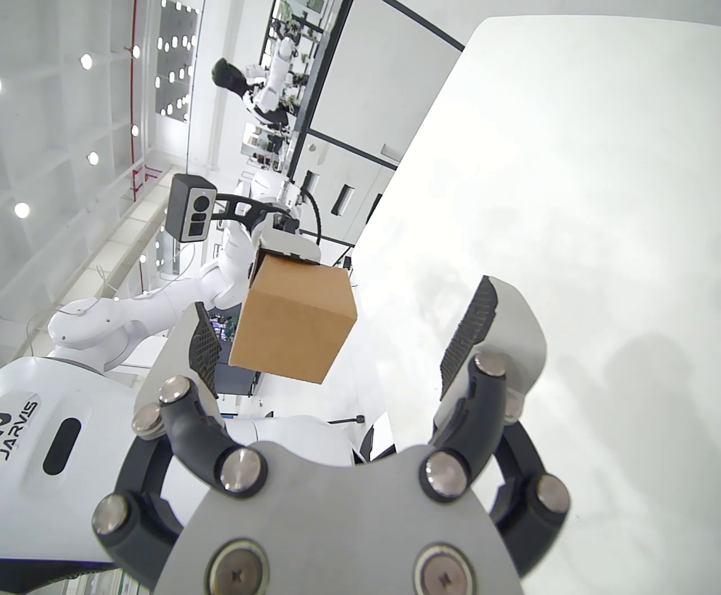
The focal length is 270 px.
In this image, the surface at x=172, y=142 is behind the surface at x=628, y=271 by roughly 5.63m.
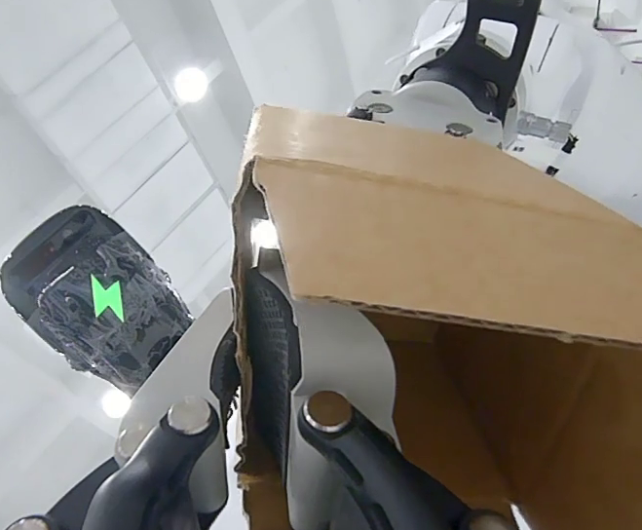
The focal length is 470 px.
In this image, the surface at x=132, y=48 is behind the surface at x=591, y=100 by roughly 2.84m.
